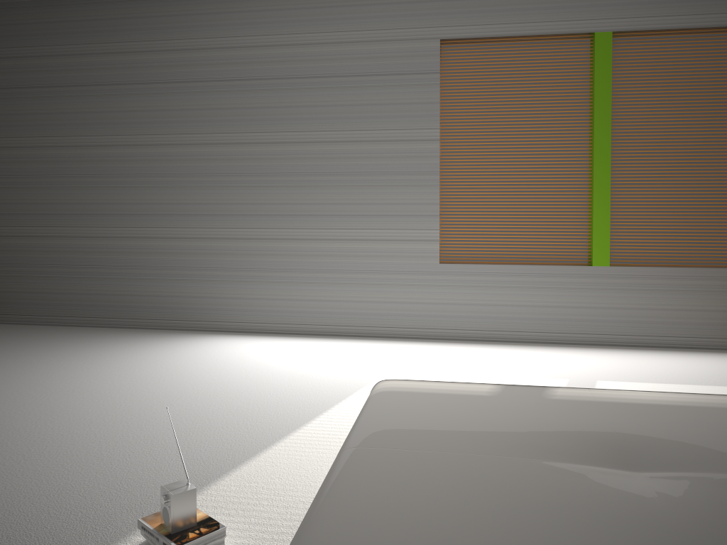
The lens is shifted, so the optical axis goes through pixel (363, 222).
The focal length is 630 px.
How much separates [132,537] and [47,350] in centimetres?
334

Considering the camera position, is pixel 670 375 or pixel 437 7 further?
pixel 437 7

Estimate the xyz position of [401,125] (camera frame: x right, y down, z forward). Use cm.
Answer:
(33, -84, 546)

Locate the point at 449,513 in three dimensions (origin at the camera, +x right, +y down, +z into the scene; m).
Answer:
(0.19, 0.63, 1.36)

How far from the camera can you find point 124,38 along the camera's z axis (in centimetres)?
587

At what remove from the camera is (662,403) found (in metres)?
2.10

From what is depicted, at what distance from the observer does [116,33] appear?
5885 millimetres

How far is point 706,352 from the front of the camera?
5003 millimetres

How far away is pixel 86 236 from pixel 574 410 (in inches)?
205

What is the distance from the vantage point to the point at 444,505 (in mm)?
1393

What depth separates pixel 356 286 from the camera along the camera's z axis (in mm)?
5573

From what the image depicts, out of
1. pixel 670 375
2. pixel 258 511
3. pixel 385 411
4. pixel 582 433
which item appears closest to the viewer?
pixel 582 433

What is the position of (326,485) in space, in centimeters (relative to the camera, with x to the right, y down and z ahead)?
(-9, 64, 152)

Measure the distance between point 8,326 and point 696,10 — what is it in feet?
22.2

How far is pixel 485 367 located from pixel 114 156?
12.8ft

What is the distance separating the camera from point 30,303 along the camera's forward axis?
6125 mm

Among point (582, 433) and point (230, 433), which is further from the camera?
point (230, 433)

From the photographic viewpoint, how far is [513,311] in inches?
211

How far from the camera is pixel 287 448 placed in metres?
3.05

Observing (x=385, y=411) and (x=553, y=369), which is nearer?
(x=385, y=411)

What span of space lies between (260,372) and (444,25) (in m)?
3.23

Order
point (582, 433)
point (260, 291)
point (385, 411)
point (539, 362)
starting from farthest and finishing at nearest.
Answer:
point (260, 291)
point (539, 362)
point (385, 411)
point (582, 433)

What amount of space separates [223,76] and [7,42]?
2.25 metres
